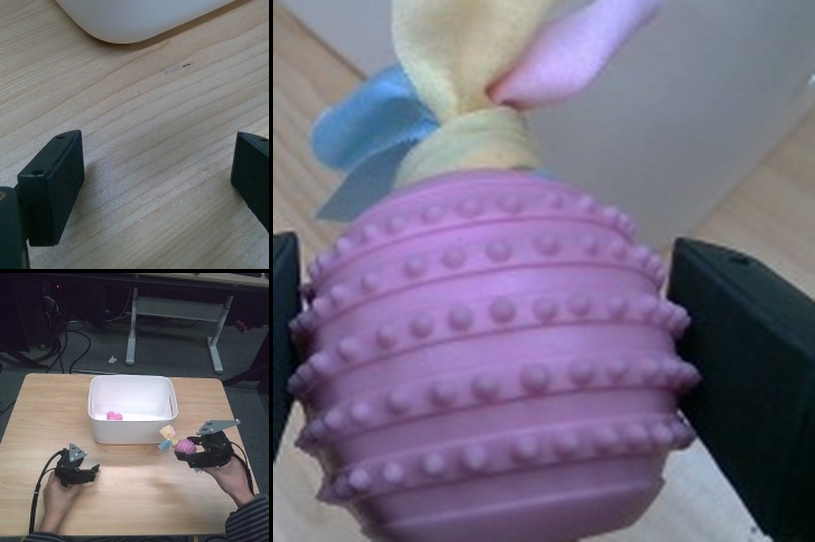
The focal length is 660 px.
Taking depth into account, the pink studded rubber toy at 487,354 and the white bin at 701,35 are 111 mm apart.
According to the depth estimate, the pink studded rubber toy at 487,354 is 72 mm from the camera.
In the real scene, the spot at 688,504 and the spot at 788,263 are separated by 107 mm, point to point.
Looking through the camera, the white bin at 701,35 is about 155 mm away.
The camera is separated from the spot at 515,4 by 96 mm.
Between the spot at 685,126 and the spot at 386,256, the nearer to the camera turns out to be the spot at 386,256.
